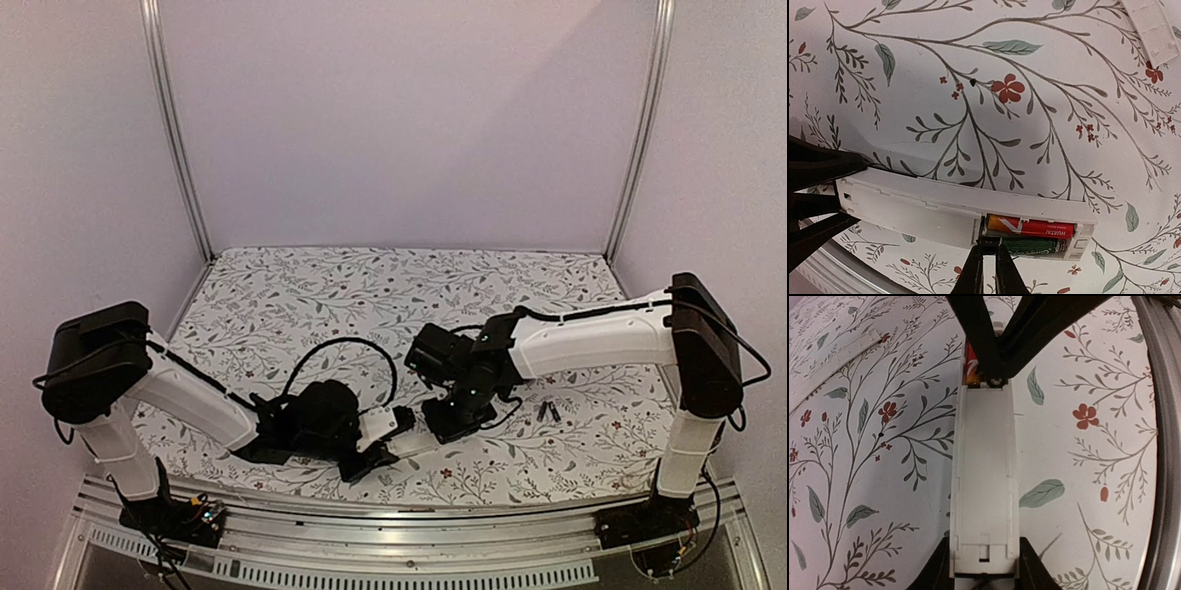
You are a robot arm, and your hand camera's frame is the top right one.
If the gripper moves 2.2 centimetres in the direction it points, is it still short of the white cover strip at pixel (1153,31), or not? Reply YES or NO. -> YES.
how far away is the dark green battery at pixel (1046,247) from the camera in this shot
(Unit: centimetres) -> 9.6 centimetres from the camera.
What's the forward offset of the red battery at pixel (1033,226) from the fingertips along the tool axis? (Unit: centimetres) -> Approx. 0.6 centimetres.
